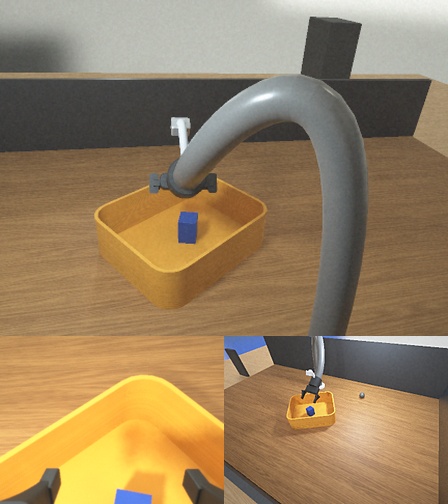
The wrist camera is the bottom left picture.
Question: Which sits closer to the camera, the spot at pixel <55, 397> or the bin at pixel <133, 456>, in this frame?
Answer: Of the two, the spot at pixel <55, 397> and the bin at pixel <133, 456>, the one nearest the camera is the bin at pixel <133, 456>.

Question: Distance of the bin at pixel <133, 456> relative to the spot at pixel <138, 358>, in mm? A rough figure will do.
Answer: Going straight from the spot at pixel <138, 358> to the bin at pixel <133, 456> covers 213 mm.

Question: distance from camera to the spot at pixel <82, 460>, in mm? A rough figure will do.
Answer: The distance from the camera to the spot at pixel <82, 460> comes out to 288 mm.

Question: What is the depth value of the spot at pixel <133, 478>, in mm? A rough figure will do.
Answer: The range from the camera to the spot at pixel <133, 478> is 272 mm.

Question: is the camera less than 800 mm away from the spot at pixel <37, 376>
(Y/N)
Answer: Y

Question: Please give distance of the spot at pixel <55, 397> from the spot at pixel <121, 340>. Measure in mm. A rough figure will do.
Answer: The spot at pixel <121, 340> lies at a distance from the spot at pixel <55, 397> of about 193 mm.

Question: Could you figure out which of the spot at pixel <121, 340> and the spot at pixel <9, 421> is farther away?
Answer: When the spot at pixel <121, 340> and the spot at pixel <9, 421> are compared by camera distance, the farther is the spot at pixel <121, 340>.

